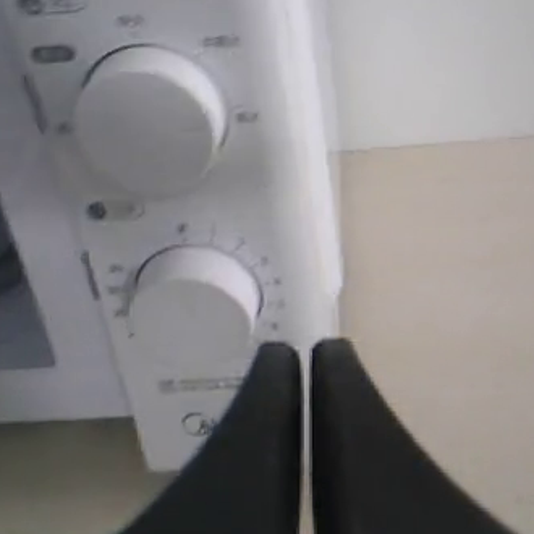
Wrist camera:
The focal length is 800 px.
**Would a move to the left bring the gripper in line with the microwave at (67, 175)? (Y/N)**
Y

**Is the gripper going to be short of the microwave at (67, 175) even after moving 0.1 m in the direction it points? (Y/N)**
Y

